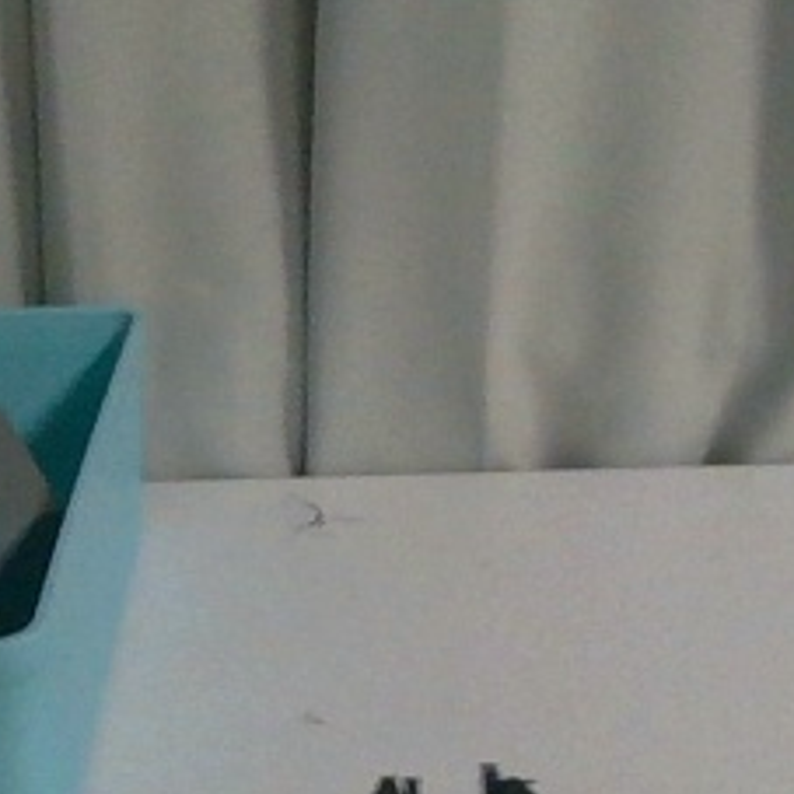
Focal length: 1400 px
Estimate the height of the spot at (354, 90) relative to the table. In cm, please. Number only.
19.1
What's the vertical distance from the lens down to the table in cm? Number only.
34.1
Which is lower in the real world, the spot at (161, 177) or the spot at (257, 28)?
spot at (161, 177)
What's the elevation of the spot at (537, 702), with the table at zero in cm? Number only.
0.0
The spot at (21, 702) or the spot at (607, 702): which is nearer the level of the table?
spot at (607, 702)
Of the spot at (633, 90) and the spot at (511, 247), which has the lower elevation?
spot at (511, 247)
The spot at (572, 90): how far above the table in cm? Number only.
18.4
